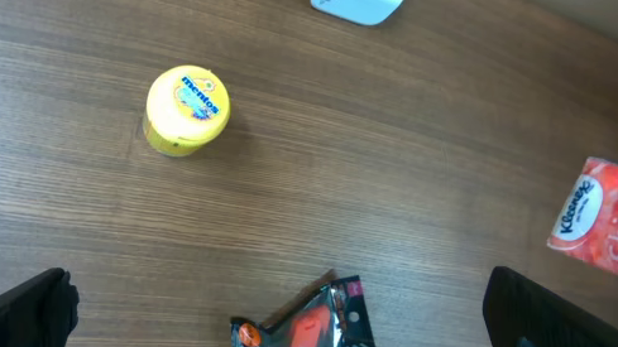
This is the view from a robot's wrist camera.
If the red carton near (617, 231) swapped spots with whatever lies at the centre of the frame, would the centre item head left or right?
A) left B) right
B) right
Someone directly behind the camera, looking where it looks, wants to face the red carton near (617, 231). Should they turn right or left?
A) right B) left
A) right
